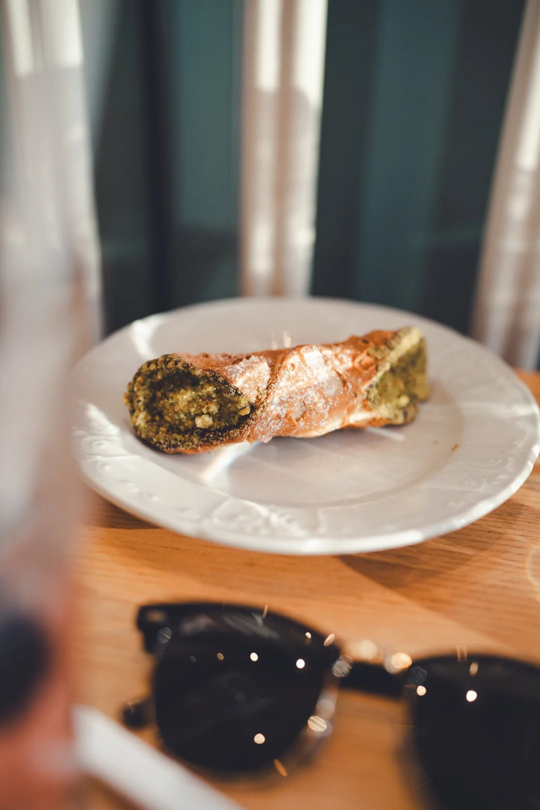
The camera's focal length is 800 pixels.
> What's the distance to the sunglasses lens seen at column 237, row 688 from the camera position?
0.213 m
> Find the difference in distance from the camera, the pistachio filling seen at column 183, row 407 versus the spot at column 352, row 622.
0.045 m
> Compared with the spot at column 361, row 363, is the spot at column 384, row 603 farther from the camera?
no
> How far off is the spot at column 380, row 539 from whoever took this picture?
0.231 m
